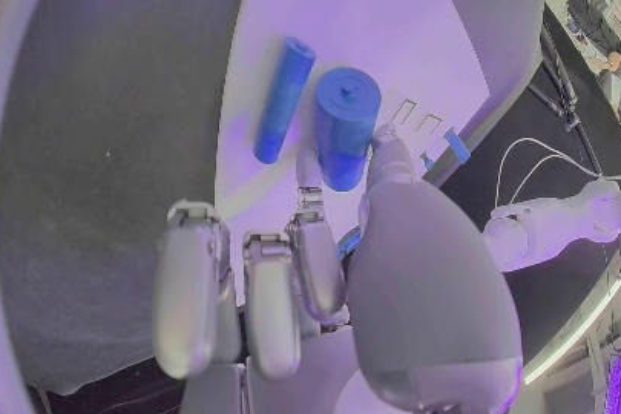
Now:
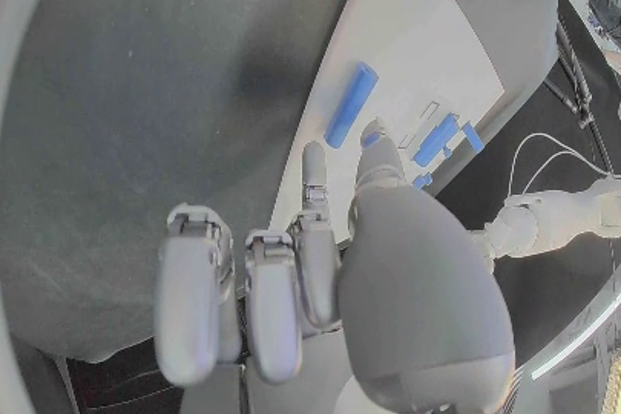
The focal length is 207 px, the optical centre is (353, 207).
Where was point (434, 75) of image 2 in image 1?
[409, 66]
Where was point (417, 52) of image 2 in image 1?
[382, 30]
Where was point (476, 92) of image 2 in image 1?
[460, 93]
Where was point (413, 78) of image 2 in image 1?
[379, 68]
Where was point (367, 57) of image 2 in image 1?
[304, 32]
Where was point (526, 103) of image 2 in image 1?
[511, 109]
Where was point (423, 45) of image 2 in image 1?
[391, 20]
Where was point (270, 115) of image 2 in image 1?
[177, 125]
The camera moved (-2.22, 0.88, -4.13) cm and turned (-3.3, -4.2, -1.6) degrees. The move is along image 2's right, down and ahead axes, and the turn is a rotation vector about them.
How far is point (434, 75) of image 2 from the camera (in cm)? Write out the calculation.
In image 1: (409, 66)
Lens distortion: too large to triangulate
Estimated depth ≈ 16.5 cm
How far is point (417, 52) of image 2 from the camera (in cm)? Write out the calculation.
In image 1: (382, 30)
Lens distortion: too large to triangulate
Estimated depth ≈ 13.3 cm
